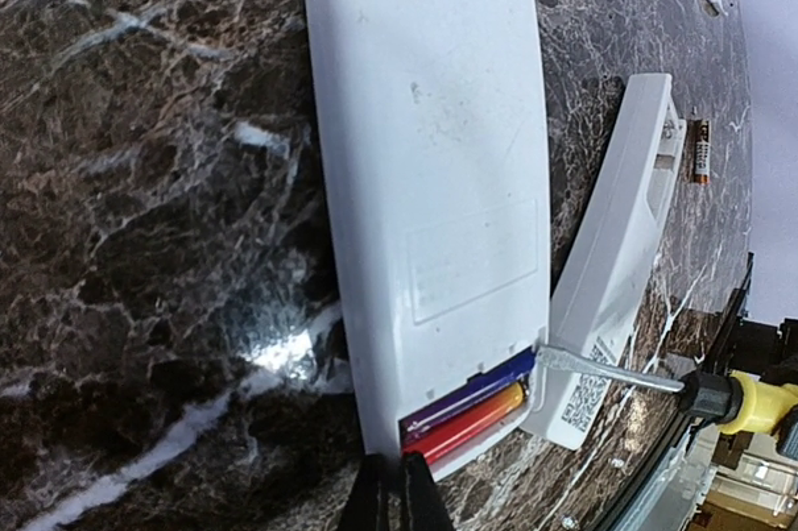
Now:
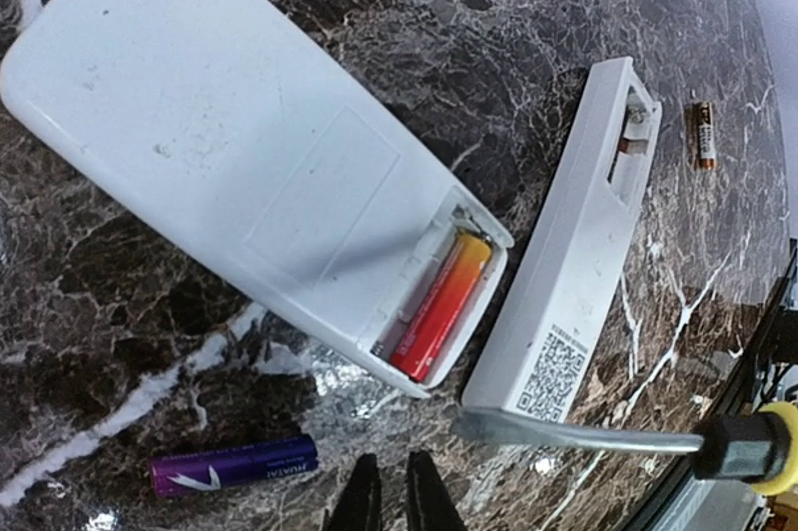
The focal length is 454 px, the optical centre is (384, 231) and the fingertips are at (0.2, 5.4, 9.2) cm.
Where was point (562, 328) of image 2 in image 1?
[603, 340]
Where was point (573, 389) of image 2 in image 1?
[601, 398]
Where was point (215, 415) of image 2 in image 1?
[267, 444]
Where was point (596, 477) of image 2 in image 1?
[586, 477]
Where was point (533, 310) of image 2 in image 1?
[581, 321]
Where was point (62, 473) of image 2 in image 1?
[79, 525]
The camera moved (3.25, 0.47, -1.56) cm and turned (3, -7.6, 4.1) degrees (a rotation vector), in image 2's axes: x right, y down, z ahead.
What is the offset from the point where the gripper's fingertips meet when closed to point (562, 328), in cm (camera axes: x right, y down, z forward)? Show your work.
Match in image 1: (603, 340)
Lens distortion: too large to triangulate
Estimated depth ≈ 13.3 cm
Right of the camera ≈ 5.6 cm
Down from the camera ≈ 3.1 cm
From the fingertips = (right, down, depth) − fingertips = (5.6, 3.1, 13.3) − (0.2, 5.4, 9.2) = (5.4, -2.3, 4.1) cm
Is that point where the fingertips would close? no
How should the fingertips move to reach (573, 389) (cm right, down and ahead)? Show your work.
Match in image 1: (601, 398)
Lens distortion: too large to triangulate
Estimated depth ≈ 13.8 cm
Right of the camera ≈ 6.4 cm
Down from the camera ≈ 5.4 cm
From the fingertips = (right, down, depth) − fingertips = (6.4, 5.4, 13.8) − (0.2, 5.4, 9.2) = (6.2, 0.0, 4.6) cm
Is that point where the fingertips would close? no
